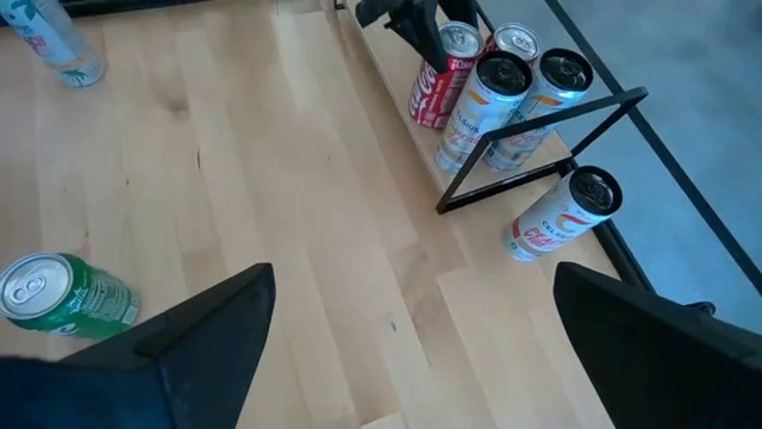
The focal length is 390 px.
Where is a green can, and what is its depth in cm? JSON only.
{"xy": [64, 298], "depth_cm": 31.2}
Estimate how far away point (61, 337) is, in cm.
40.9
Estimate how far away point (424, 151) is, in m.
0.504
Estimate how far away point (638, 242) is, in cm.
150.9
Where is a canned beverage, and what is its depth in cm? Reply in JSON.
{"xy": [38, 18], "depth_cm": 43.3}
